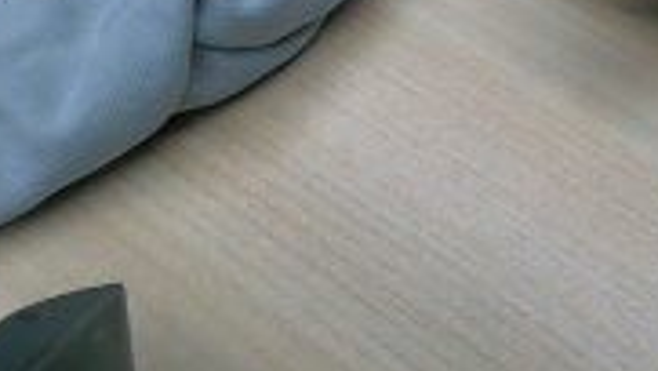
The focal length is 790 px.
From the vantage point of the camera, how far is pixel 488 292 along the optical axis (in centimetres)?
10.5

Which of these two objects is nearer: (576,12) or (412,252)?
(412,252)

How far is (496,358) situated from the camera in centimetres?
10.0

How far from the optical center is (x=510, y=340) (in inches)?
3.99

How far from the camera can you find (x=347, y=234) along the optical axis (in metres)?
0.11

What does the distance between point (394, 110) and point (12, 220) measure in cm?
5.8

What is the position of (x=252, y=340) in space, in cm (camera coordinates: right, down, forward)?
(-1.0, 2.1, 10.6)

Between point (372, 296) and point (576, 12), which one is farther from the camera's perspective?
point (576, 12)

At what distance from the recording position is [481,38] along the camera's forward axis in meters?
0.13

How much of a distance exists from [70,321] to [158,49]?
0.162ft

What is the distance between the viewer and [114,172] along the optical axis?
4.85 inches

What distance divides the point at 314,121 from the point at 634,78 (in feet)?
0.17

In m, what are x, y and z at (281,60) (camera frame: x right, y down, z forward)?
(-0.007, -0.019, 0.127)

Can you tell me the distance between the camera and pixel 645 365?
9.7 cm

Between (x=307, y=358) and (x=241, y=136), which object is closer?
(x=307, y=358)

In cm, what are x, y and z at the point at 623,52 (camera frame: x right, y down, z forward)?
(4.8, -2.2, 12.6)

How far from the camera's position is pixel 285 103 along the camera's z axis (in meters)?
0.13

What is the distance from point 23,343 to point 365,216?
53 mm

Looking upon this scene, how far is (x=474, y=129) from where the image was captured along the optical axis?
12.1cm

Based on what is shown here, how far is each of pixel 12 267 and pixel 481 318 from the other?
66 millimetres
